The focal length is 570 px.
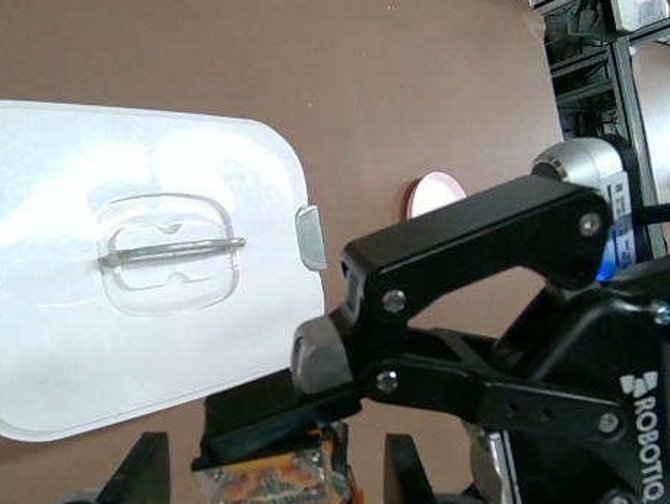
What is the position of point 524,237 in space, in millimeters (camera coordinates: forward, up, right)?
(124, 3, 41)

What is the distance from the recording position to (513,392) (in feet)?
0.43

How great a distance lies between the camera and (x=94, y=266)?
1.337 feet

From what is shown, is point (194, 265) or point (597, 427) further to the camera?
point (194, 265)

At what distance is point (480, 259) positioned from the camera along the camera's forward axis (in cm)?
12.3

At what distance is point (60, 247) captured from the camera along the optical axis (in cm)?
39.2

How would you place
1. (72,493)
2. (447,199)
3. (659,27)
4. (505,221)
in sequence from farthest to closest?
(659,27)
(447,199)
(72,493)
(505,221)

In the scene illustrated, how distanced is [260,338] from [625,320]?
0.40 meters

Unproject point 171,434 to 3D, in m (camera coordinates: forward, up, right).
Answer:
(0.586, -0.193, -0.173)

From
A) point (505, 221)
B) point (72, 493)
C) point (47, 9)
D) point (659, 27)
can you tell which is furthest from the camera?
point (659, 27)

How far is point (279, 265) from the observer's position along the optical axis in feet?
1.74

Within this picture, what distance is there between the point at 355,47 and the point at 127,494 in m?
0.86

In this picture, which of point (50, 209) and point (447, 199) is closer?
point (50, 209)

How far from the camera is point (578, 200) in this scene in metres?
0.12

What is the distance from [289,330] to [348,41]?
53.6 centimetres

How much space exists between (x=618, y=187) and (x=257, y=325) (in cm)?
35.3

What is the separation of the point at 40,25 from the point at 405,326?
0.58m

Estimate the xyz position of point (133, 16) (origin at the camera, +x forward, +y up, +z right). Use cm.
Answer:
(62.5, 26.2, -22.5)

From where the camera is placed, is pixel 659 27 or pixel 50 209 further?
pixel 659 27

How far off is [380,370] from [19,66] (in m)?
0.55

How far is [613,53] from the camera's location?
6.568 feet

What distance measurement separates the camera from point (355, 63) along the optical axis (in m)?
0.89

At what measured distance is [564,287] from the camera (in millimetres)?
133
